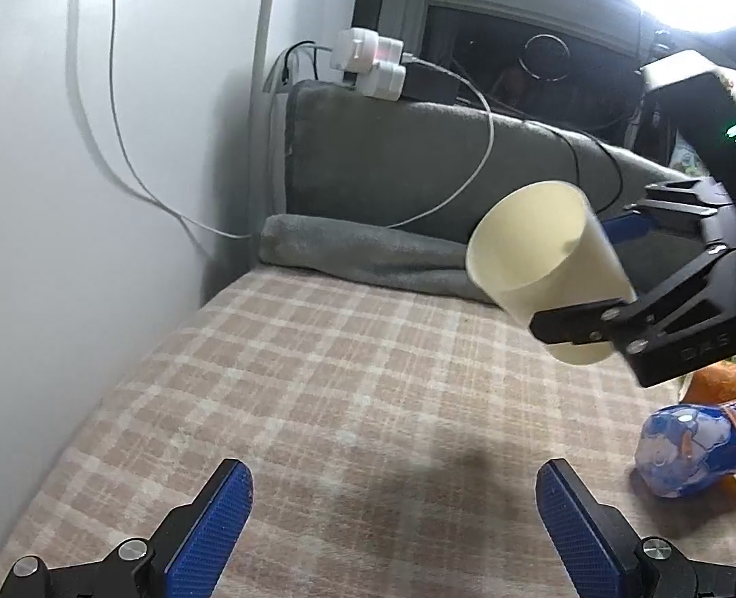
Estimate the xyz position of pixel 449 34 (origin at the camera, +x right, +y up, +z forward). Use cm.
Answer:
(21.6, 77.3, 101.4)

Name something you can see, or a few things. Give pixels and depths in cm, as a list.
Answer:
- bed (334, 415): 26.7 cm

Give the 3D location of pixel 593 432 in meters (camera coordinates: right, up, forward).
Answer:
(0.173, -0.099, 0.274)

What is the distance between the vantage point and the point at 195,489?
0.201 meters

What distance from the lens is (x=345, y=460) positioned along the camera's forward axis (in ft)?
0.768

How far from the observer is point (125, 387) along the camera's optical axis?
10.49 inches

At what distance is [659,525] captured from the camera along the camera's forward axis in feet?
0.635

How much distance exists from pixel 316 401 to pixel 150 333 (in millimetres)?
204

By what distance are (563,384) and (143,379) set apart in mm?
340

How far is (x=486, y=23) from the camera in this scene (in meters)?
0.967

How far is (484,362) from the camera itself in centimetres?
34.0

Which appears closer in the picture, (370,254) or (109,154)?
(109,154)

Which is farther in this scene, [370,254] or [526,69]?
[526,69]

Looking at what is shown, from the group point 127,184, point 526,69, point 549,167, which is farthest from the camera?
point 526,69

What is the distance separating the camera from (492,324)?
1.301ft

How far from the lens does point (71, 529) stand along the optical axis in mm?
159

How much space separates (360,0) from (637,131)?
0.843 meters

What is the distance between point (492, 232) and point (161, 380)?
248mm
